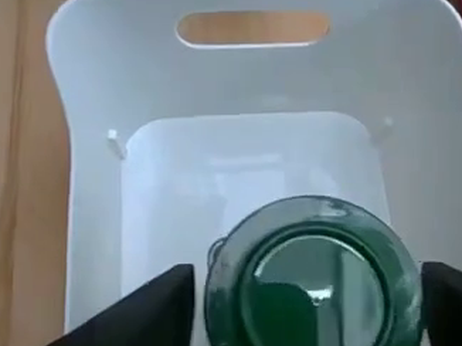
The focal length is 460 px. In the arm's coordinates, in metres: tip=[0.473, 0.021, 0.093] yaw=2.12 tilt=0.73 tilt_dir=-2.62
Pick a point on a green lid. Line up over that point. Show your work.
Green lid: at (313, 298)
Spot straight below the gripper: (307, 280)
Offset right in the image: about -0.002 m
Offset up in the image: about -0.007 m
Image right, in the arm's axes = (cos(yaw), sin(yaw)) = (cos(2.12), sin(2.12)) = (-0.522, 0.853)
Image up, in the arm's axes = (-sin(yaw), cos(yaw)) = (-0.853, -0.522)
Move = offset right * image right + offset up * image up = -0.002 * (-0.522, 0.853) + (-0.007) * (-0.853, -0.522) = (0.007, 0.002) m
New position = tip + move = (0.473, 0.021) + (0.007, 0.002) = (0.480, 0.023) m
Distance to move = sqrt(0.007^2 + 0.002^2) = 0.007 m
Lined up before moving (within 0.02 m)? 0.007 < 0.02, so yes
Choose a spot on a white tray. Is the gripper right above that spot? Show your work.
White tray: at (220, 129)
Spot straight below the gripper: (307, 280)
Offset right in the image: about -0.030 m
Offset up in the image: about 0.091 m
Image right, in the arm's axes = (cos(yaw), sin(yaw)) = (cos(2.12), sin(2.12)) = (-0.522, 0.853)
Image up, in the arm's axes = (-sin(yaw), cos(yaw)) = (-0.853, -0.522)
Move = offset right * image right + offset up * image up = -0.030 * (-0.522, 0.853) + 0.091 * (-0.853, -0.522) = (-0.062, -0.073) m
New position = tip + move = (0.473, 0.021) + (-0.062, -0.073) = (0.411, -0.052) m
Distance to move = sqrt((-0.062)^2 + (-0.073)^2) = 0.096 m
Lined up (within 0.02 m)? 0.096 >= 0.02, so no
